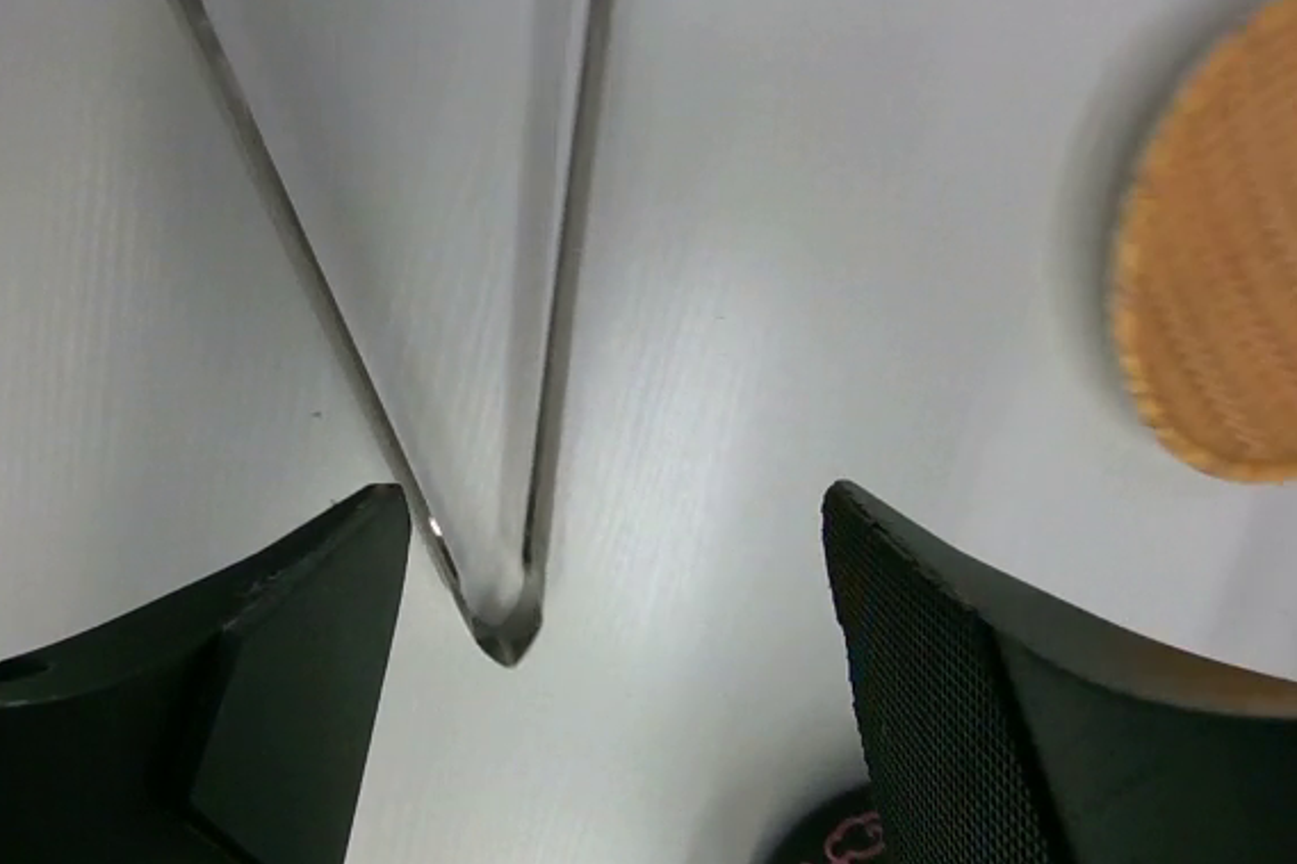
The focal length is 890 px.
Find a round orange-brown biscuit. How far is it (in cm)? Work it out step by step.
Location: (1216, 274)
Edge pixels: (1216, 46), (1216, 475)
Size in the image = 475 - 46 = 429 px
True size ≈ 14.8 cm
Depth = focal length · true size / size in the image = 890 · 14.8 / 429 = 30.7 cm
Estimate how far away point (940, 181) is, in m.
0.29
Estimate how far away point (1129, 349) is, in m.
0.29
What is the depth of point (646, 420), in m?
0.28
